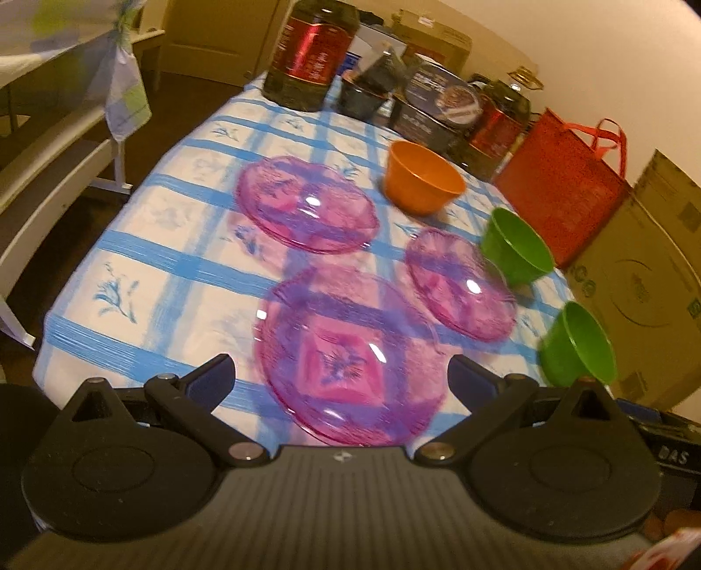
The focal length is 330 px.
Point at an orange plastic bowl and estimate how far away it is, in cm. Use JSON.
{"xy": [422, 181], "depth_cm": 45.7}
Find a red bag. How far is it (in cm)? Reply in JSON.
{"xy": [558, 183], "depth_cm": 64.5}
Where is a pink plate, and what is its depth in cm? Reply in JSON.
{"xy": [300, 202], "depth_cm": 43.3}
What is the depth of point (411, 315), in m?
0.371
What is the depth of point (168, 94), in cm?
143.8
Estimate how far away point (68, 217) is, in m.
0.800
